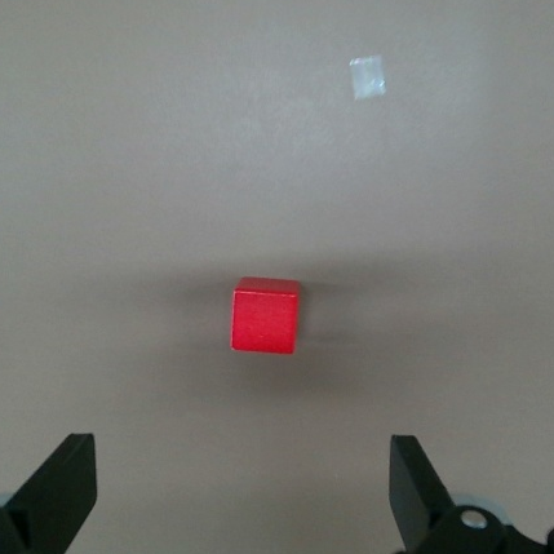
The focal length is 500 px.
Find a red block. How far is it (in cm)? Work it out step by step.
Position in the image: (264, 313)
Edges: (261, 352), (267, 280)
Size in the image = sqrt((267 - 261)^2 + (352 - 280)^2) = 72 px
Physical size: about 5.6 cm
Distance from the camera = focal length * physical size / size in the image = 500 * 5.6 / 72 = 38.9 cm
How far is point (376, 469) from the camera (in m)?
0.44
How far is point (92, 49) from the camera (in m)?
0.40
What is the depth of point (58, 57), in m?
0.40
